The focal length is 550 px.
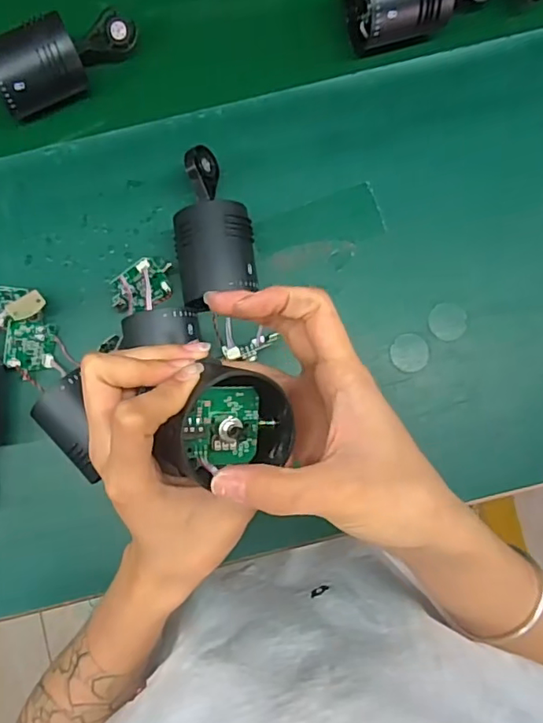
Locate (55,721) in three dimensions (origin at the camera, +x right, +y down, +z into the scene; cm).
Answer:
(-13.4, 22.3, 32.4)

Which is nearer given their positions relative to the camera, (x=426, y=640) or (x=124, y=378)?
(x=124, y=378)

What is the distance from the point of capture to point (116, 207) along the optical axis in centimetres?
43.0

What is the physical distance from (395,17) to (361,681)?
44.4 cm

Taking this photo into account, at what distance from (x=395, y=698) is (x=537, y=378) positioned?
27.9 cm

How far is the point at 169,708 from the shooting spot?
26.0cm

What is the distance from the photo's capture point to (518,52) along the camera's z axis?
0.476m

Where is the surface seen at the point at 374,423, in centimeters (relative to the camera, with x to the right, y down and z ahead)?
(4.3, 2.7, 24.1)

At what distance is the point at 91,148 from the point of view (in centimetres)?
43.1

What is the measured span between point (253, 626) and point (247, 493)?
14.7cm

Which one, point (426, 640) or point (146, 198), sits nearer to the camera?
point (426, 640)

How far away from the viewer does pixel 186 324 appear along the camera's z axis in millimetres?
374

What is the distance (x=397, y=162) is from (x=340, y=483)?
0.321 m

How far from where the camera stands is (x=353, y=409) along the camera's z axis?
0.789ft

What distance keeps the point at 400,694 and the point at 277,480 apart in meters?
0.121

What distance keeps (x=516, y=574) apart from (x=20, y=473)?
369mm

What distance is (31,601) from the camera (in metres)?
0.445

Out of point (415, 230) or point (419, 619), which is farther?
point (415, 230)

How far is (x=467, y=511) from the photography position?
0.870 ft

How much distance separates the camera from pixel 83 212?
0.426 meters

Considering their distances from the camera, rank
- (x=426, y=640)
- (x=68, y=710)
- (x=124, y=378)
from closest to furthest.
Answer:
(x=124, y=378) → (x=426, y=640) → (x=68, y=710)

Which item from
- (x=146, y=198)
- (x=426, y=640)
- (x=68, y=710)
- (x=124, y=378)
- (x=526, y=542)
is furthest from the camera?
(x=526, y=542)

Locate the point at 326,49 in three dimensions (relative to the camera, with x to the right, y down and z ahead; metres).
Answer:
(0.046, -0.276, 0.503)
